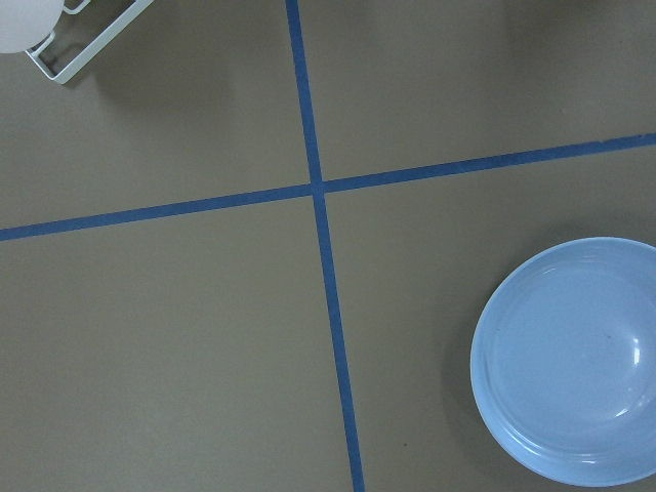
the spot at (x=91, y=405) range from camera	41.7 centimetres
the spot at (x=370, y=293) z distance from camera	40.1 centimetres
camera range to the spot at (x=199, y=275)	40.6 centimetres
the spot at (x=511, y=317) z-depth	39.4 centimetres
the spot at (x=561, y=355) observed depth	39.6 centimetres
